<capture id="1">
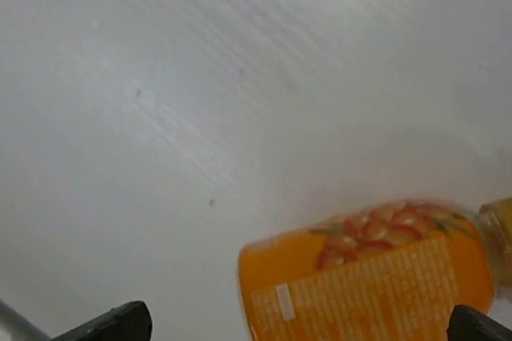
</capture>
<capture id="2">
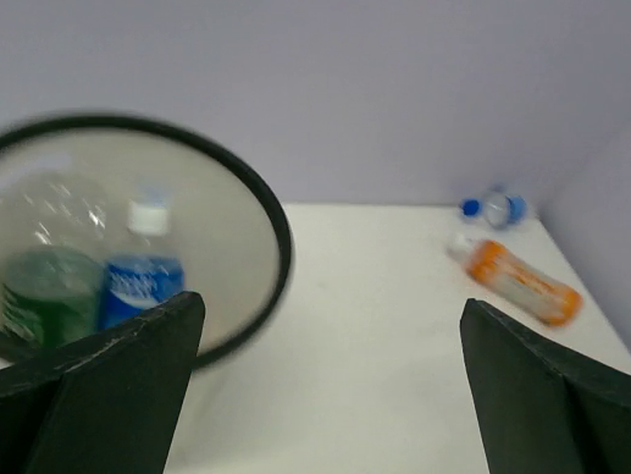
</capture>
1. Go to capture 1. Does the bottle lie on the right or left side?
right
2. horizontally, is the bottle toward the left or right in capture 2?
left
